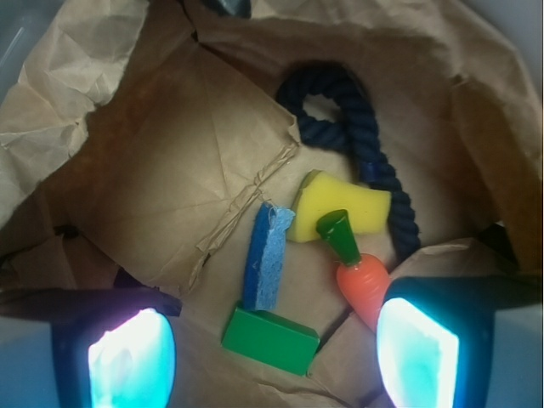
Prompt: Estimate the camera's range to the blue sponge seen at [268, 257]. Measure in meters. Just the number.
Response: 0.16

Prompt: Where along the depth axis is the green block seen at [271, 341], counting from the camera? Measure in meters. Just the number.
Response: 0.18

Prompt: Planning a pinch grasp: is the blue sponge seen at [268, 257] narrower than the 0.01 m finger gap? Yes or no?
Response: No

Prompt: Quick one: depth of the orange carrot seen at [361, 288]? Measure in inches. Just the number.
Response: 6

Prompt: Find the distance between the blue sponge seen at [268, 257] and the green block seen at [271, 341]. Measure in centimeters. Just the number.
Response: 6

